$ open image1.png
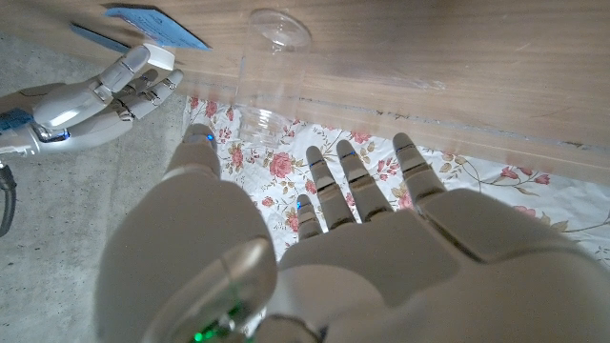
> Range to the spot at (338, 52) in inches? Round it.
6 in.
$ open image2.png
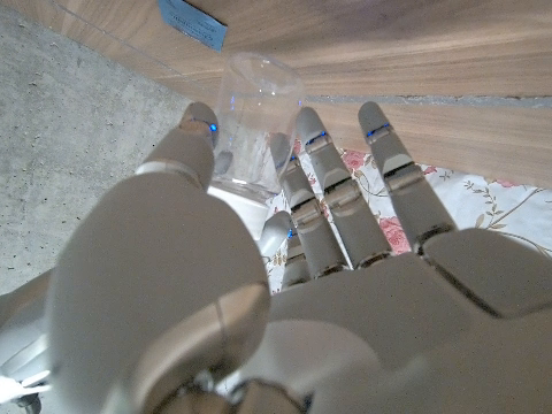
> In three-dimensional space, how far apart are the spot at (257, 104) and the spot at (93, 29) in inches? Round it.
18 in.
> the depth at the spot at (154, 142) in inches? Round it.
29 in.
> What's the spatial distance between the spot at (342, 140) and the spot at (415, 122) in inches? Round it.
9 in.
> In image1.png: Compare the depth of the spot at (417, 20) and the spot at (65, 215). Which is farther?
The spot at (65, 215).
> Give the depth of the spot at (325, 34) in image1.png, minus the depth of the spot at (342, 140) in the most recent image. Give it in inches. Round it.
-15 in.
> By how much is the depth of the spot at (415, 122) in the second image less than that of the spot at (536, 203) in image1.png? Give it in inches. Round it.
5 in.
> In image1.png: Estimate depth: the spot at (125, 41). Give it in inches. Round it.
12 in.
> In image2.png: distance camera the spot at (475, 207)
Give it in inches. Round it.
17 in.
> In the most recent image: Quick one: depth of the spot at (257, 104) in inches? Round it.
5 in.
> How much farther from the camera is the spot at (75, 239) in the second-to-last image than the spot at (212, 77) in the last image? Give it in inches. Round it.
12 in.
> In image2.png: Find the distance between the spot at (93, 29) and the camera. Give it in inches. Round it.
17 in.
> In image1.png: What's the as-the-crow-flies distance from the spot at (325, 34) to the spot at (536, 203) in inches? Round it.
22 in.
